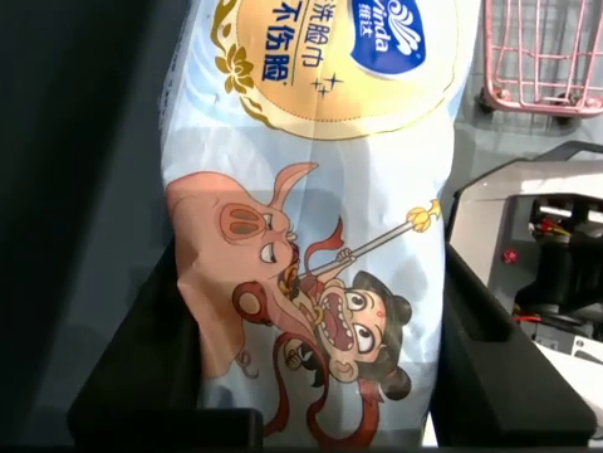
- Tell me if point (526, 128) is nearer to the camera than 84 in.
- yes
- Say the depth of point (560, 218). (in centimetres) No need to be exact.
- approx. 77 cm
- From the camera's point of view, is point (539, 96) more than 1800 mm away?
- no
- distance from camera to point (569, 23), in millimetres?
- approx. 1030 mm
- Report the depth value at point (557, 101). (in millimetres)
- approx. 979 mm
